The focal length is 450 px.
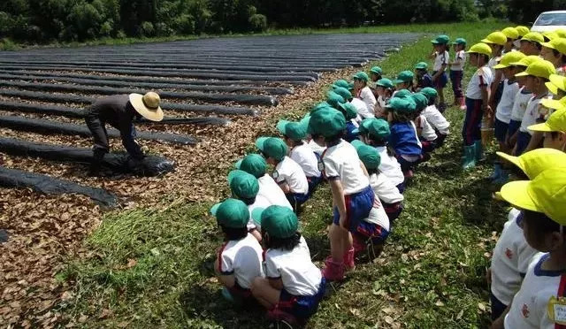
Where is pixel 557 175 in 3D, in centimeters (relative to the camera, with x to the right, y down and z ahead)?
(120, 5, 197)

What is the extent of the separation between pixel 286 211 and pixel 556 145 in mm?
2288

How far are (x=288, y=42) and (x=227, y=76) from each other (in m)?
14.0

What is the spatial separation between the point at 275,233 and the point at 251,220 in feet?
2.82

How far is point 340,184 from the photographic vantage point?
13.1 ft

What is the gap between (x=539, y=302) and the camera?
206cm

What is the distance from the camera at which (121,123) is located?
6.89 m

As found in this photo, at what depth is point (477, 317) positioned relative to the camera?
3.81 metres

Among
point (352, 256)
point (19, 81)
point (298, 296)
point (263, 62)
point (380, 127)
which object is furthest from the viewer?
point (263, 62)

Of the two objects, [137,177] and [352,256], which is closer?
[352,256]

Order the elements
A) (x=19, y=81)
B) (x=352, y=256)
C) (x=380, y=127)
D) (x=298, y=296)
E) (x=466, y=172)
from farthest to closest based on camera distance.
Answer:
(x=19, y=81) → (x=466, y=172) → (x=380, y=127) → (x=352, y=256) → (x=298, y=296)

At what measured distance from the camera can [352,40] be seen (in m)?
25.8

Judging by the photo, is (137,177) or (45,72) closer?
(137,177)

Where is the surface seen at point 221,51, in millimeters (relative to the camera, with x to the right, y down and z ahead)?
(-3044, -5584, 22312)

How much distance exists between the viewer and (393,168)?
17.4ft

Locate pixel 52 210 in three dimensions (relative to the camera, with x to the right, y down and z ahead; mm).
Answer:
(-3018, 608, 5902)

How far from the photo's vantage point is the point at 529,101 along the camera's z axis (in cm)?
503

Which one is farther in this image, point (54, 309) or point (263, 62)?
point (263, 62)

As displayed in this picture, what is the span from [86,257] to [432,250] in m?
3.73

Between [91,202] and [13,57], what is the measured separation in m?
20.4

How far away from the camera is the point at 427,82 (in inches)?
375

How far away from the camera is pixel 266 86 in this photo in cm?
1290

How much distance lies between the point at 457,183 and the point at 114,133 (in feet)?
20.4
